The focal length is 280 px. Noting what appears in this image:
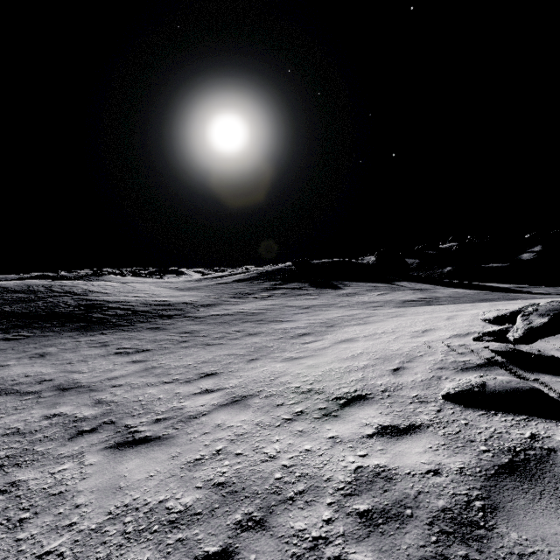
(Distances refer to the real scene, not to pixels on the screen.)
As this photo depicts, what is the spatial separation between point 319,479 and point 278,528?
0.61 m

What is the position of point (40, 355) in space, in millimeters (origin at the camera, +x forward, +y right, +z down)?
(10078, -8614, 2724)

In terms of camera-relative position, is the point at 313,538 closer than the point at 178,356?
Yes

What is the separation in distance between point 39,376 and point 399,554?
32.9ft

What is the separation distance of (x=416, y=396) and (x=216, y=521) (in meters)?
3.07

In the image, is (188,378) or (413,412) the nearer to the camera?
(413,412)

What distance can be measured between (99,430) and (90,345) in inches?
288

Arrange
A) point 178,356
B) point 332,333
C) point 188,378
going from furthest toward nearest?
point 332,333 > point 178,356 > point 188,378

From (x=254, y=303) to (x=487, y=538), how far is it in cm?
1748

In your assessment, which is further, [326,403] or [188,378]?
[188,378]

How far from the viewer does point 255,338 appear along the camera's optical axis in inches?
414

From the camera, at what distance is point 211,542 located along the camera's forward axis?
2.45m

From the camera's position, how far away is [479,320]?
7316 mm

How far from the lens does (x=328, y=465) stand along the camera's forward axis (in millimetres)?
3041

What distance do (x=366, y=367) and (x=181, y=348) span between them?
6.92 metres

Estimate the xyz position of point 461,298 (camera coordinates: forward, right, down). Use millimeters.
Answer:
(15328, 9939, 1030)

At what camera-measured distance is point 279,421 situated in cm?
424

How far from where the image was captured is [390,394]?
4.40 m

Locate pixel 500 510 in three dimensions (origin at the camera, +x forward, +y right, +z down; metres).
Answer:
(2.20, 1.74, 1.81)

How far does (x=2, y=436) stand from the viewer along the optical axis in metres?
5.21

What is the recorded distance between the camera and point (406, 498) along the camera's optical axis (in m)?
2.47

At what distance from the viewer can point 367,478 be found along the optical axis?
2762mm

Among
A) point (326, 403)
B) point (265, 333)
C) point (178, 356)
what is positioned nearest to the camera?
point (326, 403)
